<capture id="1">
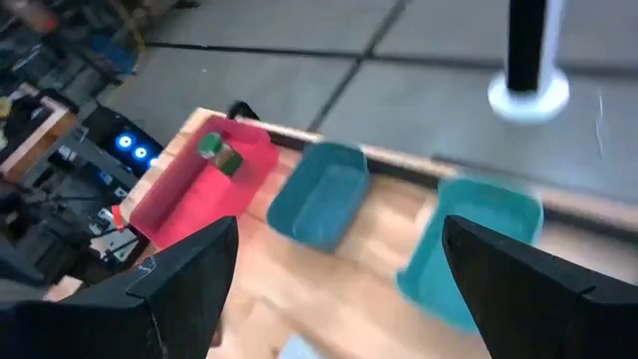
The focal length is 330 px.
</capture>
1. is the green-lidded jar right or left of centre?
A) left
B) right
A)
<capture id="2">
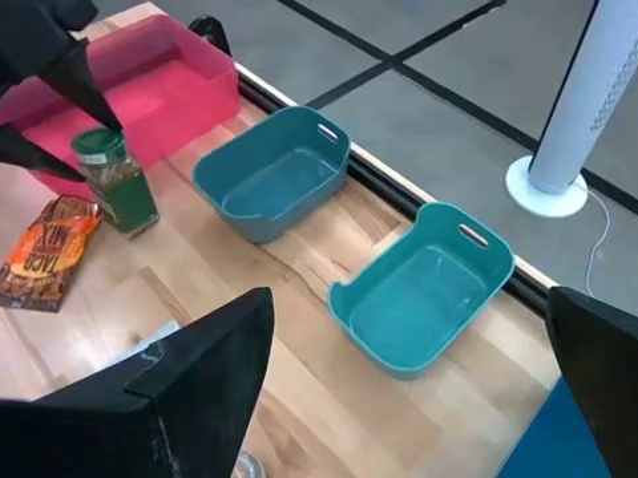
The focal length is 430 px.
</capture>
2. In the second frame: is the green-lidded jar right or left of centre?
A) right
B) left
B)
